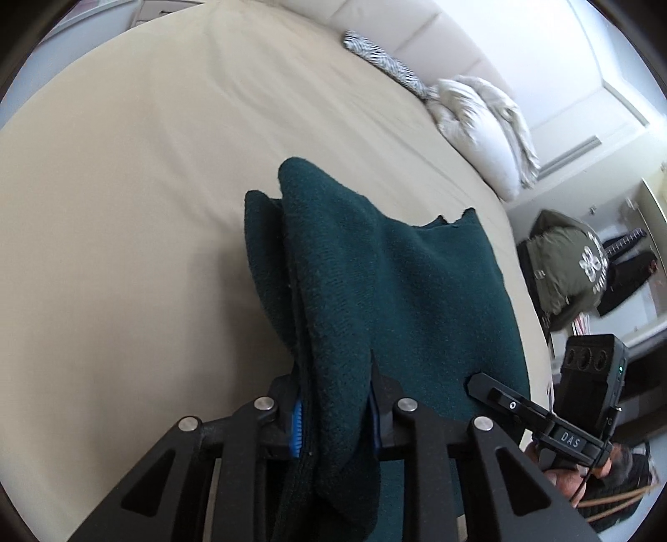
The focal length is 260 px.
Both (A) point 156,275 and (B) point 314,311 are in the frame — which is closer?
(B) point 314,311

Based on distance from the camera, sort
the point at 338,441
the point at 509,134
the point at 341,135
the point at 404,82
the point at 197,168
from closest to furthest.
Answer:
the point at 338,441 → the point at 197,168 → the point at 341,135 → the point at 509,134 → the point at 404,82

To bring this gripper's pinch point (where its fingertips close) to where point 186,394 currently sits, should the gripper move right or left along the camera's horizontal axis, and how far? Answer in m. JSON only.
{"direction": "left", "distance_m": 0.095}

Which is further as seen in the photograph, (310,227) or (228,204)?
(228,204)

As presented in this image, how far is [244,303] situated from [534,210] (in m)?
1.860

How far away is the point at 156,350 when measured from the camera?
136 mm

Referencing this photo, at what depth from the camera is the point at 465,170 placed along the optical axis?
0.900 metres

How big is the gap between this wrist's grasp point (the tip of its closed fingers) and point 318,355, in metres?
0.036

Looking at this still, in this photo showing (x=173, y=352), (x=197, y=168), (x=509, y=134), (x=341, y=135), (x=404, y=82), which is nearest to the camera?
(x=173, y=352)

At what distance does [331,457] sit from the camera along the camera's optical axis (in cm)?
8.3

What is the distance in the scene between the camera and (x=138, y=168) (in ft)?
0.534

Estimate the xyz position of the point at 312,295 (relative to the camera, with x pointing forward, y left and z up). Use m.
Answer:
(0.103, 0.008, -0.004)

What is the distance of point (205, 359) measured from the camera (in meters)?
0.155

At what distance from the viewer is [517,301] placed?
0.690m

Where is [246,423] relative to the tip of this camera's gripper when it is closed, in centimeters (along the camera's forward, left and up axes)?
(-6.4, 2.5, -0.6)

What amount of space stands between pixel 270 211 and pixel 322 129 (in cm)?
31.3

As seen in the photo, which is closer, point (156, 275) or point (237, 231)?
point (156, 275)

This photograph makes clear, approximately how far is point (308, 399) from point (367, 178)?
0.363m

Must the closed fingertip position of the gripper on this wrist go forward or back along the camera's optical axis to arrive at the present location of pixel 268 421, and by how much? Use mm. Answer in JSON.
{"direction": "back", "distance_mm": 59}

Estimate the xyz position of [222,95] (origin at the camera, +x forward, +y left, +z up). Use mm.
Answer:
(257, 152, 265)

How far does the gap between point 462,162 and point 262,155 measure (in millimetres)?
1020

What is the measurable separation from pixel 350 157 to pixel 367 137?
11.9 cm

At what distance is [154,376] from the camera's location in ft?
0.421

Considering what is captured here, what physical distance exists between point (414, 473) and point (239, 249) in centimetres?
19.8

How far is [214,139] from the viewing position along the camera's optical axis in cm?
22.7

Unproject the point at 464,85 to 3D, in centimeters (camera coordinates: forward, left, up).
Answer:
(89.9, -69.5, 105.9)

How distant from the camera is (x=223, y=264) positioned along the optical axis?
0.189 metres
